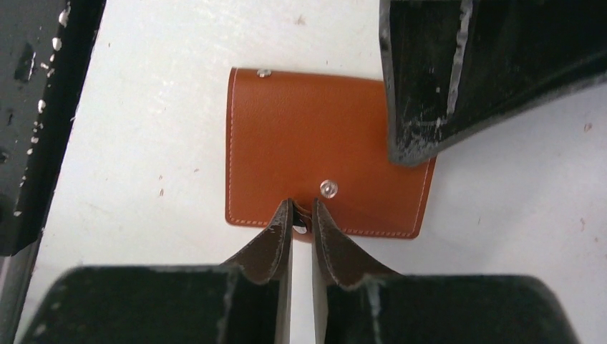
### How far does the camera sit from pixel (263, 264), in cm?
roughly 7.7 centimetres

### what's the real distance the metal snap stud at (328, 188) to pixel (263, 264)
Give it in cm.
roughly 8.6 centimetres

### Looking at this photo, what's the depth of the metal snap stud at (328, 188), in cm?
roughly 15.9 centimetres

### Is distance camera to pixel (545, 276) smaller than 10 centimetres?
no

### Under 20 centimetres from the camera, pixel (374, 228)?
yes

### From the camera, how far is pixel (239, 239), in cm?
roughly 18.3 centimetres

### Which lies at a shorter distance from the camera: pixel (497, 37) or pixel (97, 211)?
pixel (497, 37)

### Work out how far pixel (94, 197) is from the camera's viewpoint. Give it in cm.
roughly 17.5 centimetres

